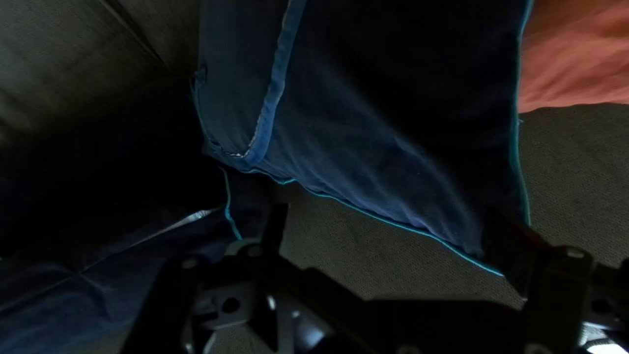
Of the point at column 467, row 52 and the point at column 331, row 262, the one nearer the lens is the point at column 467, row 52.
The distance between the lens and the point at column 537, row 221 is 0.422 m.
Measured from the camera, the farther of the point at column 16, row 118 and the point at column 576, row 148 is the point at column 16, row 118.
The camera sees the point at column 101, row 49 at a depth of 0.569 m.
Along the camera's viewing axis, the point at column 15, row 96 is 0.566 m out.
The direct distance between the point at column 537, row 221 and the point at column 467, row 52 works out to 0.286 m.
